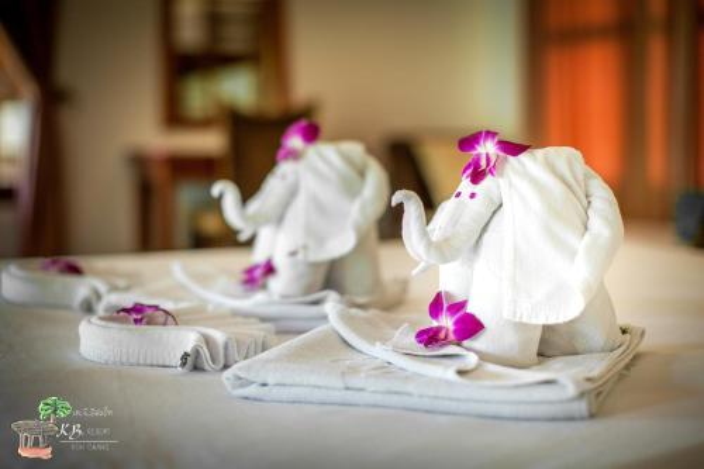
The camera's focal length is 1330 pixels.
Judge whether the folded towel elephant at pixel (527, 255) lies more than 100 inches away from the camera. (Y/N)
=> N.
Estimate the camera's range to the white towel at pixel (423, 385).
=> Roughly 132.3 centimeters.
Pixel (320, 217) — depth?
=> Roughly 189.0 centimeters.
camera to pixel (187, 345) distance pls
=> Roughly 147.8 centimeters.
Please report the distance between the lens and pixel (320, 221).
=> Roughly 188.7 centimeters.
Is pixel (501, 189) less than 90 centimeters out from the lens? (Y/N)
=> N.
